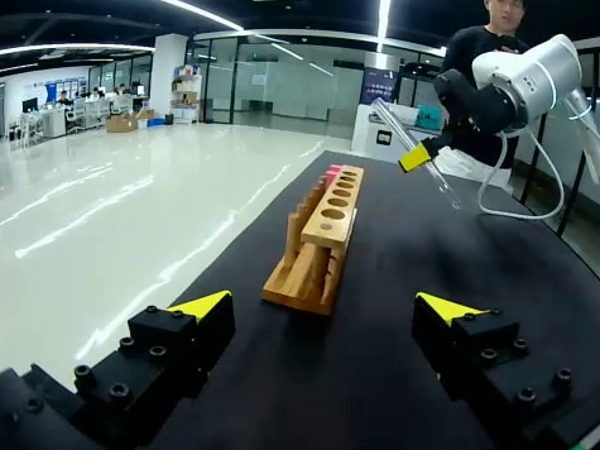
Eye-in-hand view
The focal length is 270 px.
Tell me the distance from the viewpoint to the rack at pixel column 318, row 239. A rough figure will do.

The rack at pixel column 318, row 239 has a depth from the camera of 0.2m.

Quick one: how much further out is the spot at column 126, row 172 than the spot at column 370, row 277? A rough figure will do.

Relative to the spot at column 370, row 277, the spot at column 126, row 172 is further back by 2.6m.

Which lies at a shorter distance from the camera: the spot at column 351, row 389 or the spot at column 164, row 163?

Between the spot at column 351, row 389 and the spot at column 164, row 163, the one more in the foreground is the spot at column 351, row 389.

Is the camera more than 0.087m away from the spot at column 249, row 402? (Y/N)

Y

